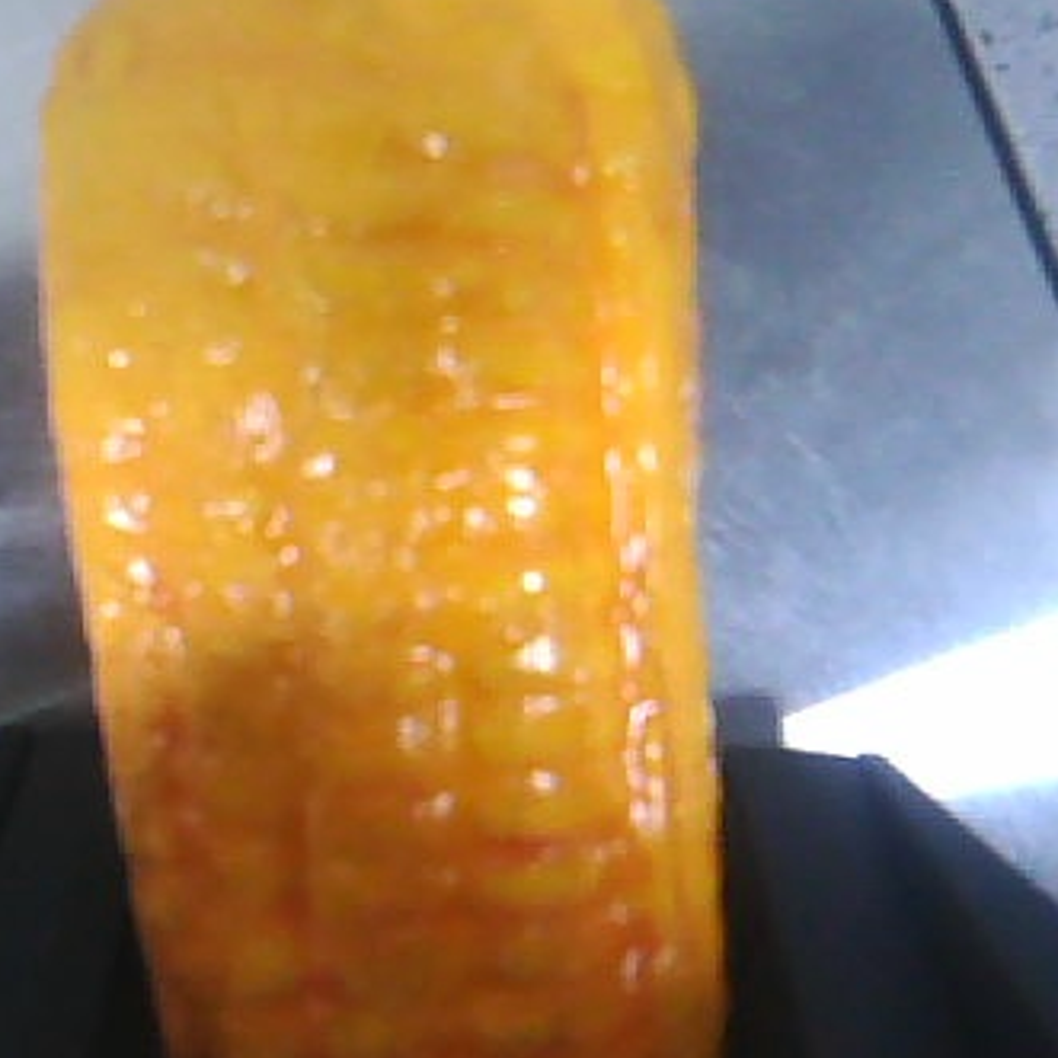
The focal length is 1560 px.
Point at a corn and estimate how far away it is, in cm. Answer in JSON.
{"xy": [372, 139], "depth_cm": 8.9}
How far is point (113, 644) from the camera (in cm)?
9.3
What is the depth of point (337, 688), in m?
0.09
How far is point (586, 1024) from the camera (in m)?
0.09
